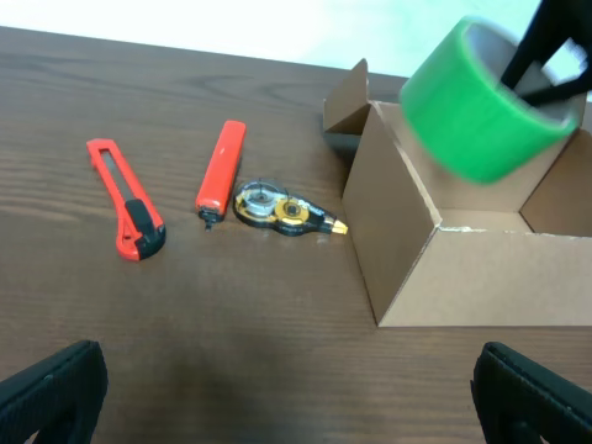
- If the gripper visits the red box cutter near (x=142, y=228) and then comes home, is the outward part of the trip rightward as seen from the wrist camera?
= no
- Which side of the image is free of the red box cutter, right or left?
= right
